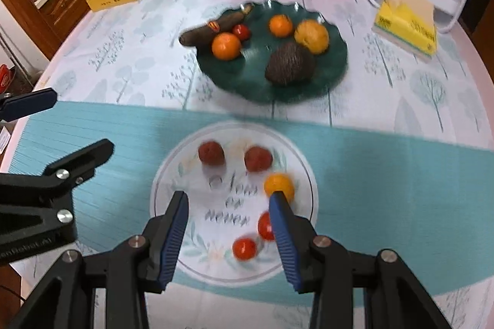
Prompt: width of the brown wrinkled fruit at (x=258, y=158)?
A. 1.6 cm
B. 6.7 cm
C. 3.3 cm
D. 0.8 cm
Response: C.

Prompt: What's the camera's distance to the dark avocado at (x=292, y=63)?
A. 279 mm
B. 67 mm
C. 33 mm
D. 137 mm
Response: A.

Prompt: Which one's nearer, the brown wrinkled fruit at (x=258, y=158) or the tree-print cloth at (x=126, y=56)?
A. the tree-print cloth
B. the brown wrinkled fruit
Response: B.

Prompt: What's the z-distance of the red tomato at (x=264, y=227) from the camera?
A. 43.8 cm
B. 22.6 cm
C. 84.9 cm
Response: B.

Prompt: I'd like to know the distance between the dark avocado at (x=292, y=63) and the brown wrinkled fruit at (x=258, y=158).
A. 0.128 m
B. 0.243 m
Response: A.

